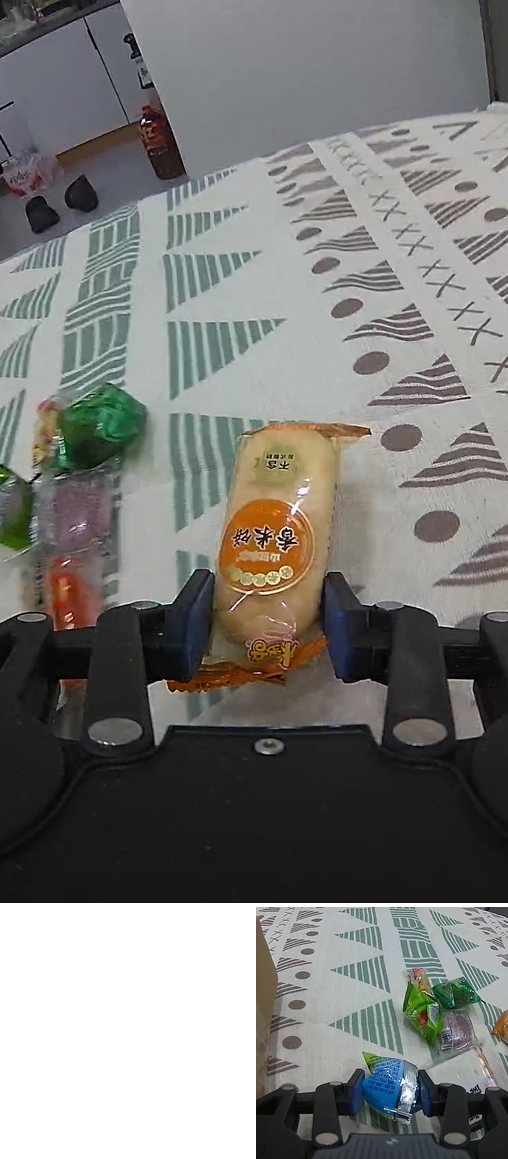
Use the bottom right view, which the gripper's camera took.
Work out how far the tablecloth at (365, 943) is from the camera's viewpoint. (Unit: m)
0.299 m
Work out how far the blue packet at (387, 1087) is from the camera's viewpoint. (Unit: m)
0.130 m
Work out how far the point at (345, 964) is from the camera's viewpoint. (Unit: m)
0.268 m
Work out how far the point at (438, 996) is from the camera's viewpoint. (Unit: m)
0.246 m
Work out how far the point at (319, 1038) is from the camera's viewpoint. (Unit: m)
0.202 m
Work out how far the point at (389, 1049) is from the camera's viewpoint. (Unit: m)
0.210 m
